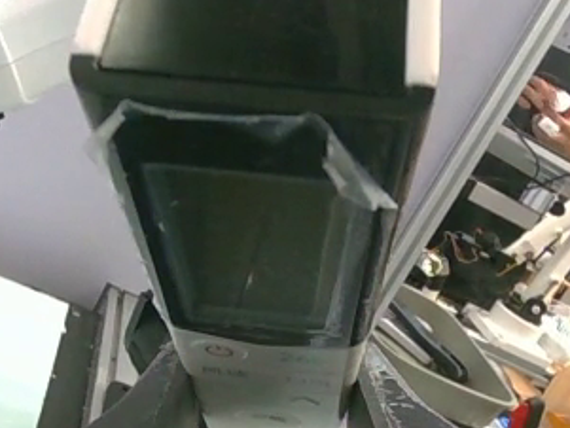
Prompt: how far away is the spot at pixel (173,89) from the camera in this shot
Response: Maybe 6.2 centimeters.

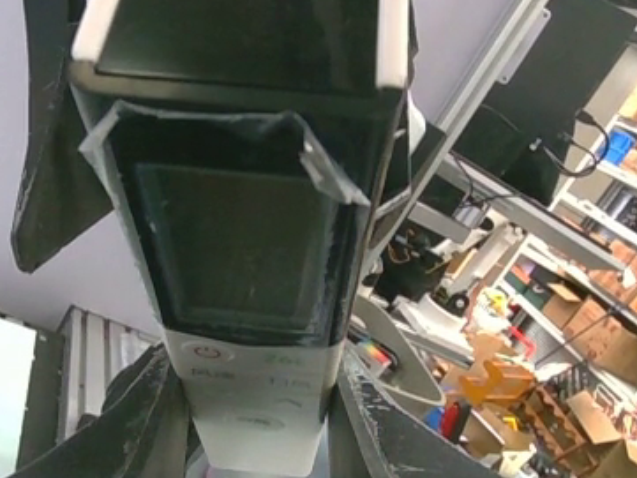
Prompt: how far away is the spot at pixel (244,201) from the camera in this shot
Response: Maybe 7.3 centimeters.

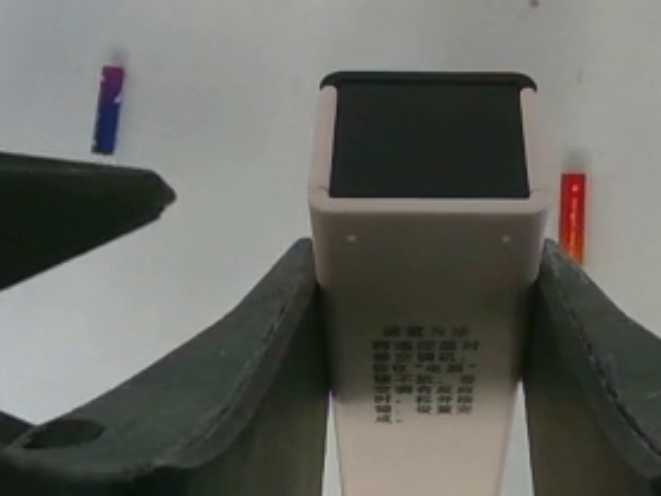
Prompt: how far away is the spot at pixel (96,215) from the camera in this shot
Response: Maybe 24.4 centimeters.

